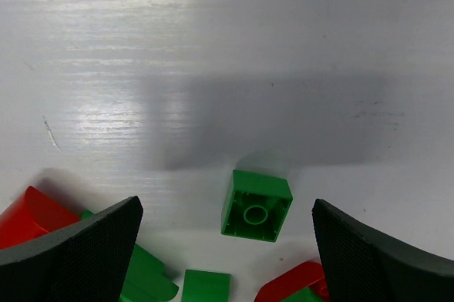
[request] If a rail moved the gripper sideways until it reached the red lego located at (308, 274), would it carry the gripper right or left in the camera image?
[reply] Right.
[request] Reading the camera's view from left to right, is the gripper reached after the red lego located at (308, 274)?
[reply] No.
